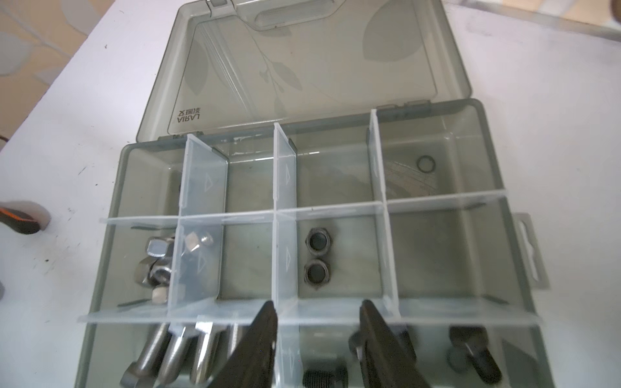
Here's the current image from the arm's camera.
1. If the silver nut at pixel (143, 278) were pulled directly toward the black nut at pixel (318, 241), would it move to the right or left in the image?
right
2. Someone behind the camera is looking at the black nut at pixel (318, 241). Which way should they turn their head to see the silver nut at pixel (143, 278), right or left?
left
